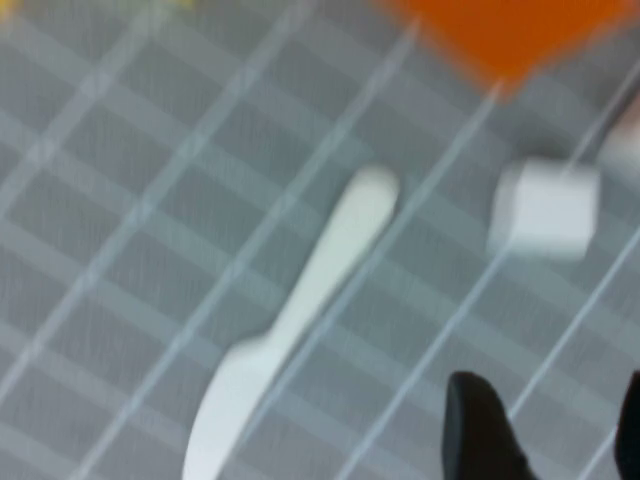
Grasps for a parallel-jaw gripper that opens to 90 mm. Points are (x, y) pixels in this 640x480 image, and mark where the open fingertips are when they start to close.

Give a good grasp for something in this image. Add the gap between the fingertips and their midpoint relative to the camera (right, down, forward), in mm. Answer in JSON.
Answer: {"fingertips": [[462, 180], [607, 240]], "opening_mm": 79, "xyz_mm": [104, -20, 292]}

